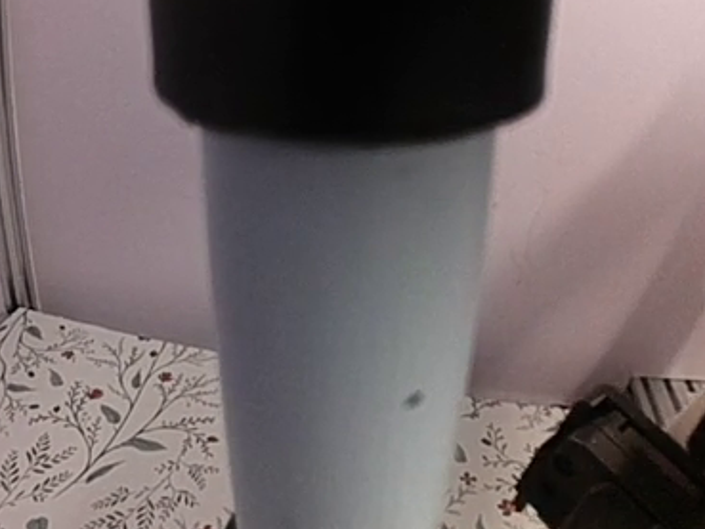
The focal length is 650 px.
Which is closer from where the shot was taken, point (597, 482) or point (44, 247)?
point (597, 482)

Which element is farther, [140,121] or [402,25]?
[140,121]

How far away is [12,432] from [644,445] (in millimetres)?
544

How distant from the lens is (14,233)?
69.3 cm

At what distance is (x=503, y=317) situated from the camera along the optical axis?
2.209 ft

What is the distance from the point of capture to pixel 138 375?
63.2 centimetres

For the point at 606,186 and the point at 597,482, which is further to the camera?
the point at 606,186

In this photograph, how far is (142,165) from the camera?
2.128 feet

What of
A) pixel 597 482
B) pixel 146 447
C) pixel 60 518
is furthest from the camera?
pixel 146 447

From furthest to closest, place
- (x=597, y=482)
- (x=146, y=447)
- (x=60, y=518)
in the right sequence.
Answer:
(x=146, y=447) → (x=60, y=518) → (x=597, y=482)

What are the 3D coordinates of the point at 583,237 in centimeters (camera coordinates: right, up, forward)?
(23.1, 2.4, 62.5)

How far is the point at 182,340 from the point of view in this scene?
741 millimetres

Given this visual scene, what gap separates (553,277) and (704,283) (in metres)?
0.174

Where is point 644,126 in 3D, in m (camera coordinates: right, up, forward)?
(0.279, 0.126, 0.568)

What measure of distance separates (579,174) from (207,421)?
1.385ft

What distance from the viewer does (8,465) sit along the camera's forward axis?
0.497 metres

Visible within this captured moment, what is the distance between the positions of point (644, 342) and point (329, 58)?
0.725 m

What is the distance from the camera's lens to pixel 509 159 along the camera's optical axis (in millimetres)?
598

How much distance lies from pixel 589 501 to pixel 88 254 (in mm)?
667

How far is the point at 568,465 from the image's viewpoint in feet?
0.570

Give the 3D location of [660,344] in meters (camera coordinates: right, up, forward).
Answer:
(0.343, -0.095, 0.673)

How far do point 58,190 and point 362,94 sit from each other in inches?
28.60

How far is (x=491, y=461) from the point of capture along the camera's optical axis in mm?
573
